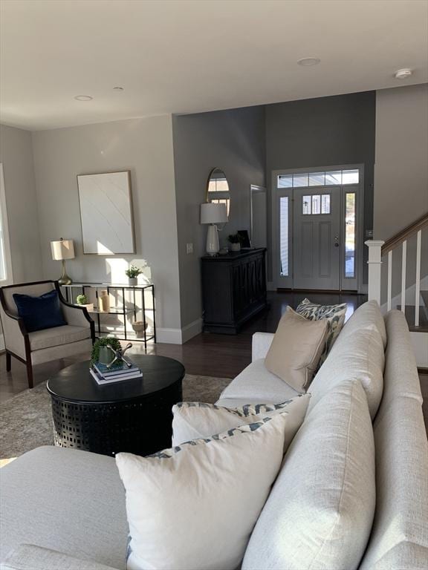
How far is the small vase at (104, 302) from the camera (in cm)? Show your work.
Opposite edges: (103, 289), (105, 312)
Actual size ≈ 27.6 cm
Size in the image = √((105 - 103)² + (312 - 289)²) = 23 px
Focal length ≈ 450 px
Depth = focal length × actual size / size in the image = 450 × 27.6 / 23 = 540.0 cm
